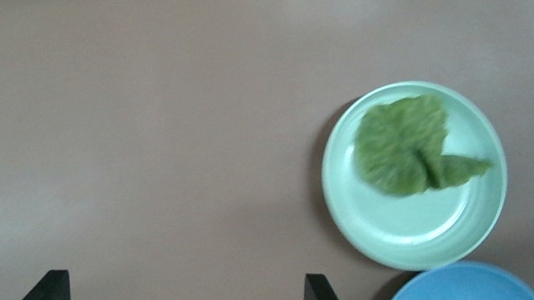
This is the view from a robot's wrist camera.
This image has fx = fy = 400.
If x were measured leftward from the right edge, which of the mint plate at pixel 456,230 and the image centre would have the higher x, the centre or the object?
the centre

If this photo were placed immediately to the right of another photo, would the mint plate at pixel 456,230 be closer to the join than to this photo's outer edge?
no

